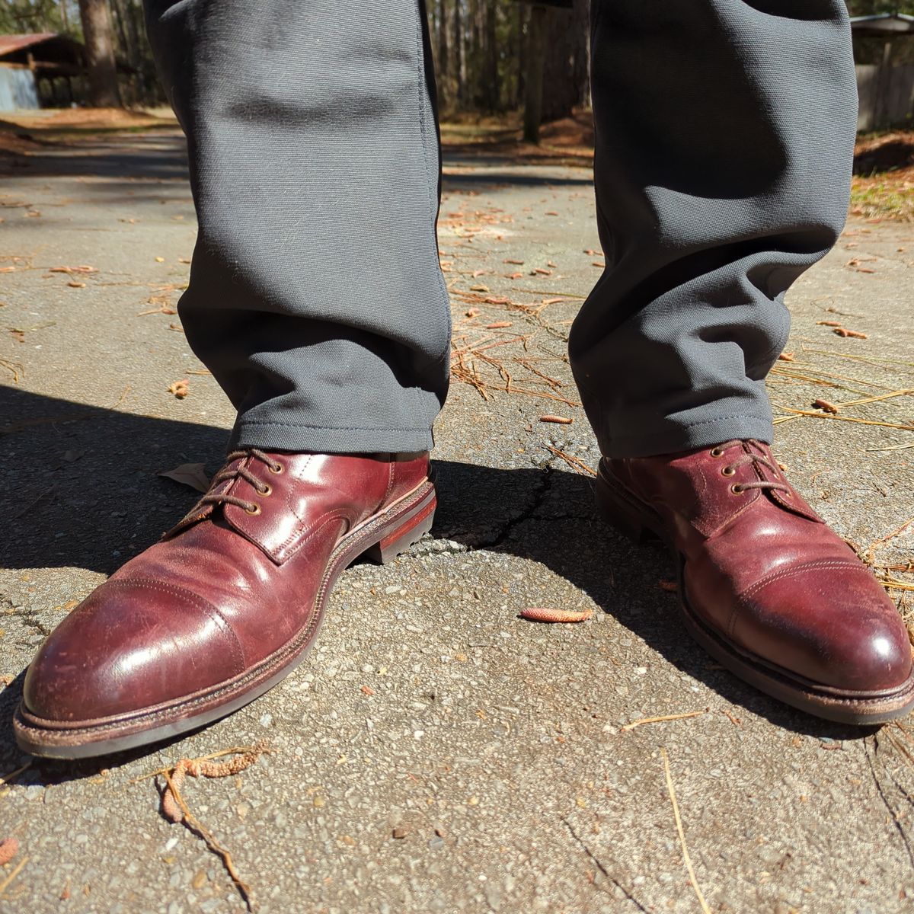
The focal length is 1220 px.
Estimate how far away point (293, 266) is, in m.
0.73
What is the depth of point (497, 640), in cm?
75.7
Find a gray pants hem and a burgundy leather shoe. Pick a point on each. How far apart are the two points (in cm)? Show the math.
Gray pants hem: pixel (329, 438), depth ~ 77.1 cm
Burgundy leather shoe: pixel (218, 598), depth ~ 69.6 cm
Gap across the image ~ 10.8 cm
Depth gap = 77.1 - 69.6 = 7.5 cm
Distance = sqrt(gap across the image**2 + depth gap**2) = sqrt(10.8**2 + 7.5**2) = 13.1 cm
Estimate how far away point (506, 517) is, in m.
0.91
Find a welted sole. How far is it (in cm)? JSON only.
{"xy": [247, 685], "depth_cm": 68.8}
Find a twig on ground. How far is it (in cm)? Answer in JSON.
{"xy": [182, 810], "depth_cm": 62.6}
